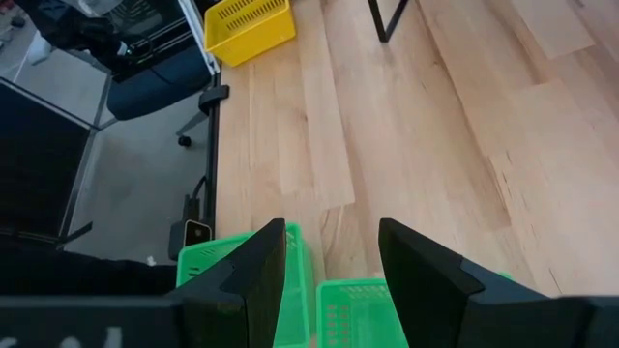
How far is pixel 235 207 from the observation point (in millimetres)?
422

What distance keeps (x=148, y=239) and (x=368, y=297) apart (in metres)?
1.580

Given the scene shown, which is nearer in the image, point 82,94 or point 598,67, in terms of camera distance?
point 598,67

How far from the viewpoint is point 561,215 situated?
0.889 ft

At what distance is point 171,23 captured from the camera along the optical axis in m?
0.655

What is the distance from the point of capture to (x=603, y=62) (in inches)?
12.07

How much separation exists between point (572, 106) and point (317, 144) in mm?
268

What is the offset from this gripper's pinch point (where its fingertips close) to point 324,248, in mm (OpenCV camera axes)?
(10, 62, 238)

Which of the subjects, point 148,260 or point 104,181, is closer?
point 148,260

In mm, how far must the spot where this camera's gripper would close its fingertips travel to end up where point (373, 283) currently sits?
175

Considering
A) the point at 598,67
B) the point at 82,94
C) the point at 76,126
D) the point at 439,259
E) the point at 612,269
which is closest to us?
the point at 439,259

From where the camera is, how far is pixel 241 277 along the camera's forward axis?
0.064 metres

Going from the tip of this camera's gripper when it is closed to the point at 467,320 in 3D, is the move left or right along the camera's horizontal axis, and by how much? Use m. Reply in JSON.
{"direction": "right", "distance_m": 0.021}

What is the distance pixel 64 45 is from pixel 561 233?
31.80 inches

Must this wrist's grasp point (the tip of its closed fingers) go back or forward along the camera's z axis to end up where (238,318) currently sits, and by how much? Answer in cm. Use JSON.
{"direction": "back", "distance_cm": 5.6}

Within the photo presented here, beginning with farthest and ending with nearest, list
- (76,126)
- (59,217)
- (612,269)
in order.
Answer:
(76,126), (59,217), (612,269)

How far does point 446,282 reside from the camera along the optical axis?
67mm

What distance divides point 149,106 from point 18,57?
10.364 ft

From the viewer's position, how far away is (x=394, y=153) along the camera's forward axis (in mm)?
358

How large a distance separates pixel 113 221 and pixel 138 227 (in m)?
0.225

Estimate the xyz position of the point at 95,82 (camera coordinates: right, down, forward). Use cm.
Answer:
(-160.7, -71.5, 235.8)

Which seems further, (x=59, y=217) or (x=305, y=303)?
(x=59, y=217)

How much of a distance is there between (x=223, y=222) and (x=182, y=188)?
1.338 metres

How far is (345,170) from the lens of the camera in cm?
37.5

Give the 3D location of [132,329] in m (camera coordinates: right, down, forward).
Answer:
(-0.020, 0.017, 0.035)

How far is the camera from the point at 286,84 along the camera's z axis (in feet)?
1.555

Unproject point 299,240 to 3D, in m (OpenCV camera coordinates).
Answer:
(-0.007, 0.062, 0.303)
